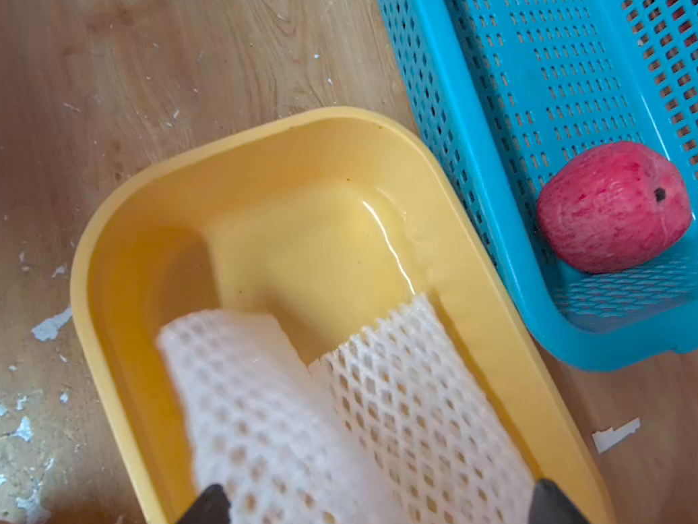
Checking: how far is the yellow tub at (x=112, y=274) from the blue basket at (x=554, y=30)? 13.4 inches
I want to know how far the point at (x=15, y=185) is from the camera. 9.6 inches
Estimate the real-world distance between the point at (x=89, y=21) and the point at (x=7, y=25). 1.6 inches
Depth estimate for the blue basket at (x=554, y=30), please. 13.3 inches
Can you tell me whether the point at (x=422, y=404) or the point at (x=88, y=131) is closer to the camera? The point at (x=422, y=404)
